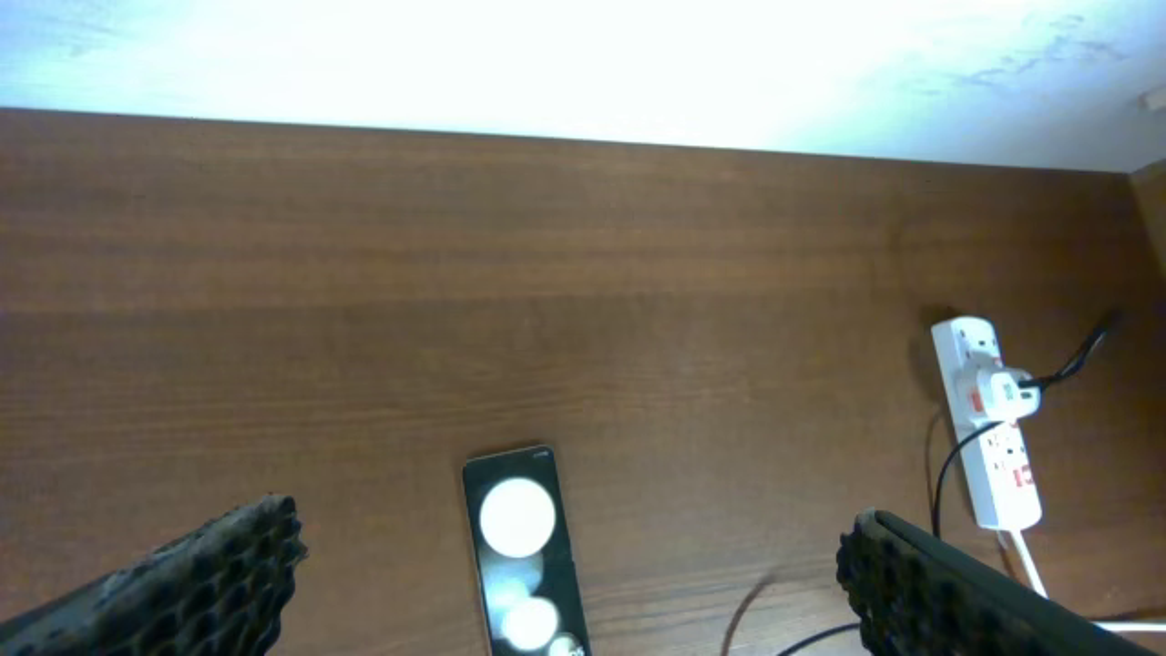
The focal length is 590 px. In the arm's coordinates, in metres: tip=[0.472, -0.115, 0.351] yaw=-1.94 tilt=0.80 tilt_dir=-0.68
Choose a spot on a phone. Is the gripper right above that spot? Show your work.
Phone: pixel (529, 584)
Where the gripper would land: (434, 516)
Offset right in the picture ≈ 0.071 m
Offset up in the picture ≈ -0.047 m
Picture right, in the arm's axes = (cos(yaw), sin(yaw)) = (cos(-1.94), sin(-1.94)) = (-0.361, -0.933)
Picture up, in the arm's axes = (-sin(yaw), cos(yaw)) = (0.933, -0.361)
Move = offset right · picture right + offset up · picture up = 0.071 · (-0.361, -0.933) + (-0.047) · (0.933, -0.361) = (-0.069, -0.049) m
Target = tip + move = (0.472, -0.115) + (-0.069, -0.049) = (0.403, -0.164) m
Length of the move = √((-0.069)² + (-0.049)²) = 0.085 m
Lined up (within 0.02 m)? 0.085 ≥ 0.02, so no
